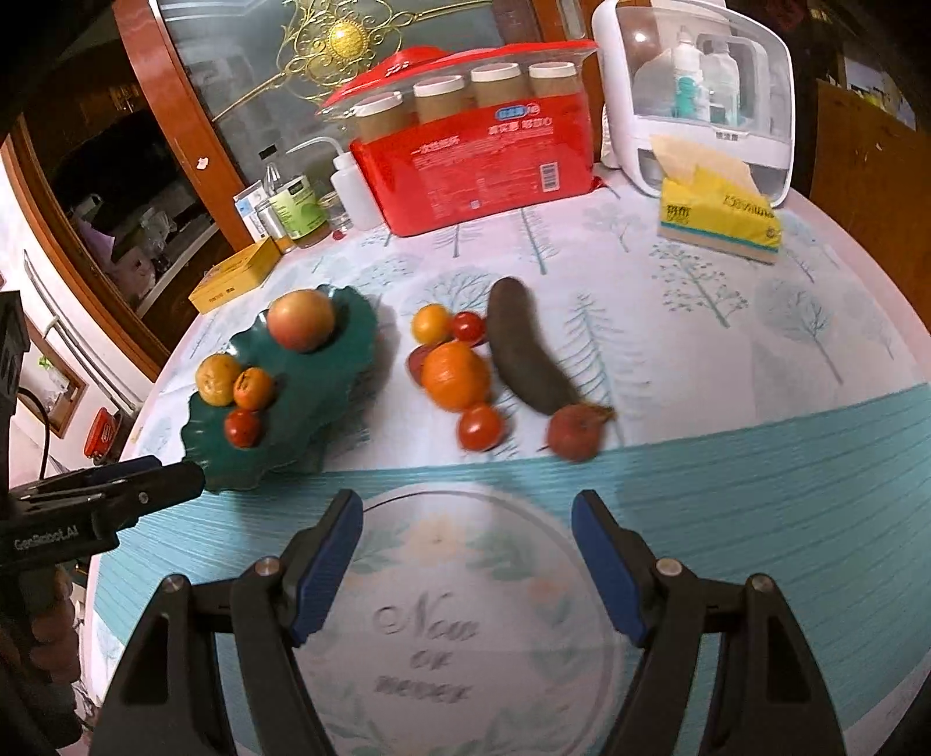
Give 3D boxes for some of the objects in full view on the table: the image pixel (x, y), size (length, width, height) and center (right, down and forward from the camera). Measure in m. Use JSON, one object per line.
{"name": "dark brown eggplant", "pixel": [520, 360], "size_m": [0.120, 0.042, 0.031], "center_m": [0.038, -0.022, 0.247]}

